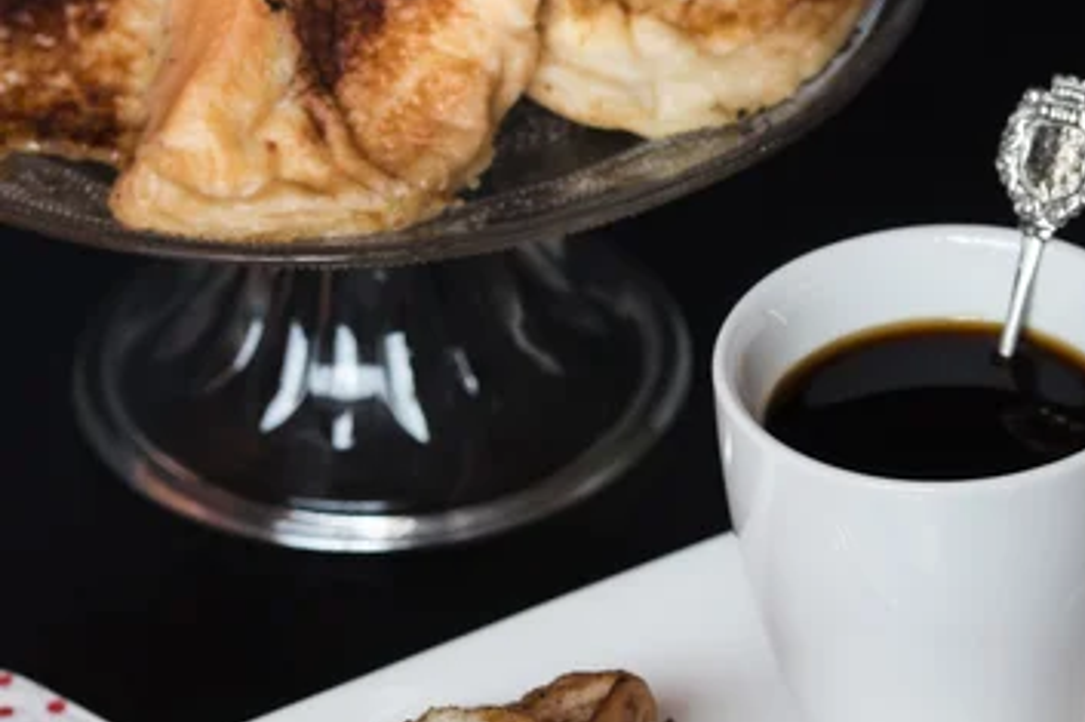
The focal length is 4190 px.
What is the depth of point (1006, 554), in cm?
61.8
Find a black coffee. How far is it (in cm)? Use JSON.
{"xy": [942, 404], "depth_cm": 64.5}
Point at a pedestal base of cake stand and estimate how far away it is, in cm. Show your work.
Location: (382, 388)
Endpoints: (81, 407), (690, 370)
Size in the image = sqrt((690 - 81)^2 + (407 - 370)^2) = 610 px
Physical size ≈ 11.7 cm
Distance = focal length * physical size / size in the image = 4190 * 11.7 / 610 = 80.4 cm
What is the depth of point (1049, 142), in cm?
67.6
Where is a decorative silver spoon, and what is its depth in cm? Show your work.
Location: (1049, 176)
Endpoints: (1006, 357), (1071, 75)
Size in the image = sqrt((1071 - 1006)^2 + (357 - 75)^2) = 289 px
Physical size ≈ 4.7 cm
Distance = focal length * physical size / size in the image = 4190 * 4.7 / 289 = 68.1 cm
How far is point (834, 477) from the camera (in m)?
0.617
